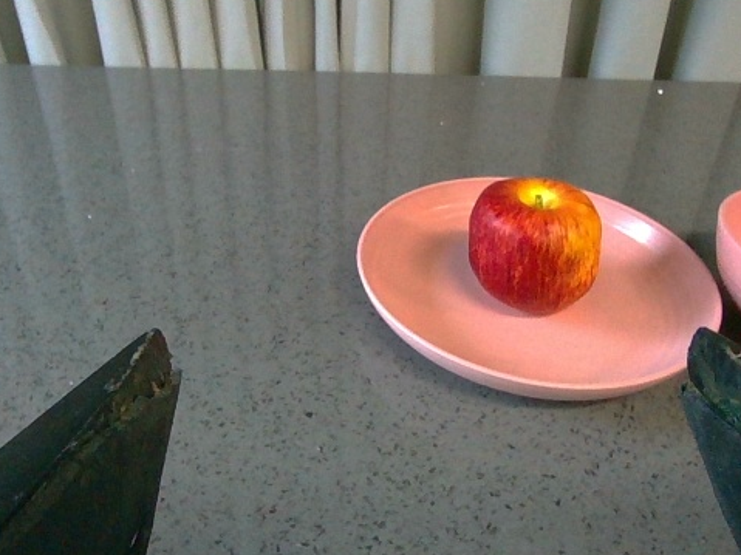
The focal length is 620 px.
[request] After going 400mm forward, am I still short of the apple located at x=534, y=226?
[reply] No
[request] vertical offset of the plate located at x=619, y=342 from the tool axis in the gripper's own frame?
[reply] It's 150mm down.
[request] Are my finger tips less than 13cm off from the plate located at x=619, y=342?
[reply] No
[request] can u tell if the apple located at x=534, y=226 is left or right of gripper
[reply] Looks like right.
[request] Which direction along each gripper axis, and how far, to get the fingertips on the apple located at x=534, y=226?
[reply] The gripper should go 76mm right, 92mm down and 183mm forward.
